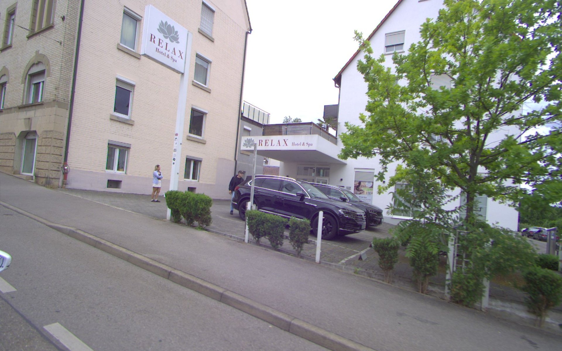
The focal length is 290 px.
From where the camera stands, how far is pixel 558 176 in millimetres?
4756

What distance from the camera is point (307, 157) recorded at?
17.5 m

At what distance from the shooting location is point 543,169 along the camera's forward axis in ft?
16.2

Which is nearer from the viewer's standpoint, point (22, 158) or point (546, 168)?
point (546, 168)

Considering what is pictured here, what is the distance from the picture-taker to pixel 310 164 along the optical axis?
20093mm

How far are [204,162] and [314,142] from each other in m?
7.93

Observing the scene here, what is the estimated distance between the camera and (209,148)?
19.0m

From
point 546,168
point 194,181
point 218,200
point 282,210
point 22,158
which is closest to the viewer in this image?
point 546,168

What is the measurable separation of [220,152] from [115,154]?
7.17 m

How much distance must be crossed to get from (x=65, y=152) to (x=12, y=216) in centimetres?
631

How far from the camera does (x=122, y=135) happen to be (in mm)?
14003

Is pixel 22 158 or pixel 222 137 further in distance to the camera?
pixel 222 137

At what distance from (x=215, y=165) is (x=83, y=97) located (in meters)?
8.55

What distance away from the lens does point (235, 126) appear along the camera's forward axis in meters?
21.1

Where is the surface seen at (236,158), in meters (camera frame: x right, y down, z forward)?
(-3.37, -1.79, 21.48)

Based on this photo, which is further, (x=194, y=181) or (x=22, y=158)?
(x=194, y=181)

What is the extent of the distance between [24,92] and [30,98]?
405 mm

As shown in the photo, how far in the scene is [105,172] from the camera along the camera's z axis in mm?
13504

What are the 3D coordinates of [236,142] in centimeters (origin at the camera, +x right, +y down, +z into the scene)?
(-333, -291, 2125)

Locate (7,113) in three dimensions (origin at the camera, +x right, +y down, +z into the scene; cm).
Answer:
(-1341, -327, 1409)

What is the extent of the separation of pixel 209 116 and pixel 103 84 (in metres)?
6.64

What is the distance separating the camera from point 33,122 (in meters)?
12.5

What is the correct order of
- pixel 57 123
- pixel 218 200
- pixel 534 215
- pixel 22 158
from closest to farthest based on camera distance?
pixel 534 215, pixel 57 123, pixel 22 158, pixel 218 200
